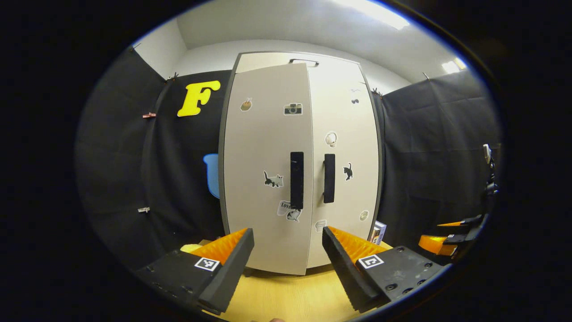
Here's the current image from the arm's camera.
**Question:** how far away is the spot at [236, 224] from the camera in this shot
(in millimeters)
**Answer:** The camera is 373 mm from the spot at [236, 224].

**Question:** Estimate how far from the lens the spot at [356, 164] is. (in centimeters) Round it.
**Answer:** 40 cm from the camera.

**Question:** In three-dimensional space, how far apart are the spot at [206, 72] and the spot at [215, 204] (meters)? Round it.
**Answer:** 1.07 m or so.

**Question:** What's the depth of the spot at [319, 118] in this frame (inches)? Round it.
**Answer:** Maybe 15 in.

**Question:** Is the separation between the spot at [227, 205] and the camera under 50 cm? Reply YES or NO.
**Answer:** YES

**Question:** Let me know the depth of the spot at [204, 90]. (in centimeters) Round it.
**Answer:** 74 cm.

